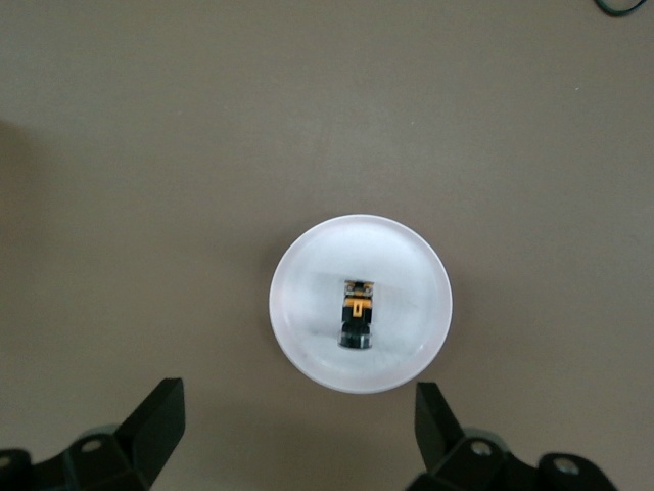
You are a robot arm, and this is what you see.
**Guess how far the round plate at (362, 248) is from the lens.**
40.7 cm

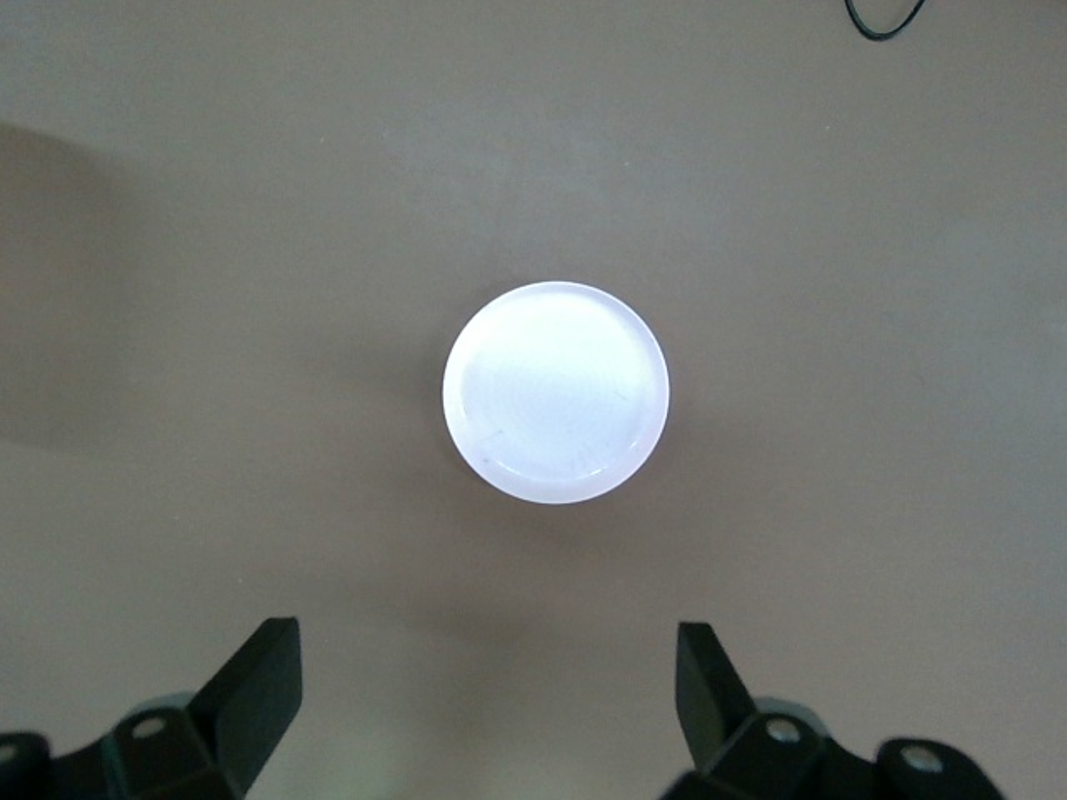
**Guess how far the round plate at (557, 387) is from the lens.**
54.2 cm

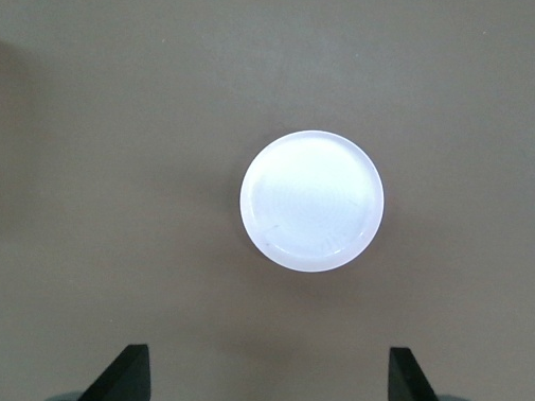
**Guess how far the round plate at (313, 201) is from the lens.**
54.3 cm

